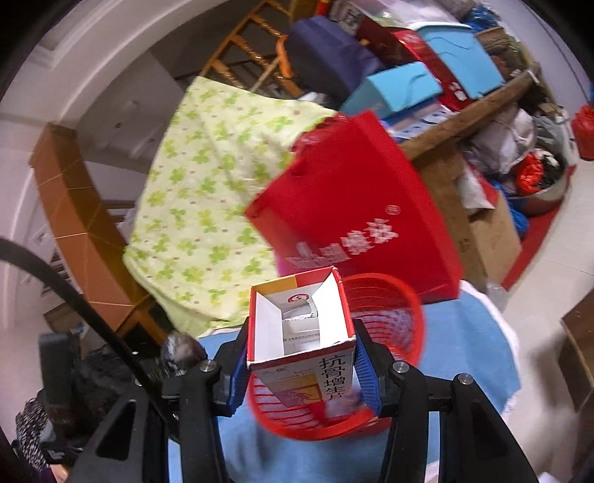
Point (242, 205) is less than 21 in from camera, true? (yes/no)
No.
Give me the range from the camera to point (235, 304).
Somewhere near 43.3 in.
Between the open carton at (302, 330) and the red basket at (404, 297), how much farther out is the latter?
5.3 in behind.
Any idea how far the open carton at (302, 330) is from point (242, 205)?
45.4 in or so.
